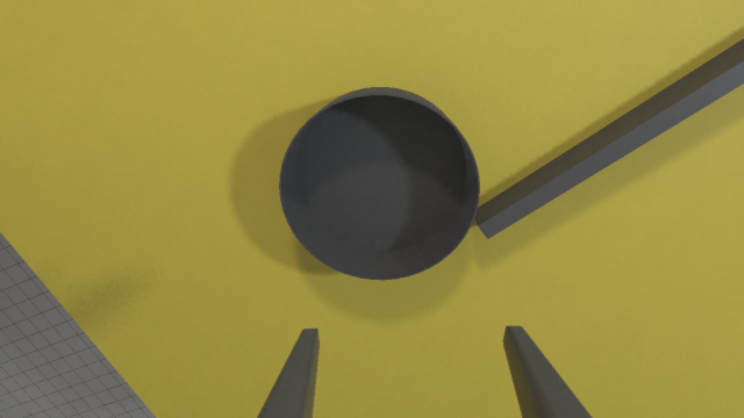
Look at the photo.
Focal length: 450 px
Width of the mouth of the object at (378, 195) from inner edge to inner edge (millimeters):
114 millimeters
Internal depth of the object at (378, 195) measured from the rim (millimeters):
33 millimeters
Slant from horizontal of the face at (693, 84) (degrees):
89°
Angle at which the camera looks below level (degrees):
66°
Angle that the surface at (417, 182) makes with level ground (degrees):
0°
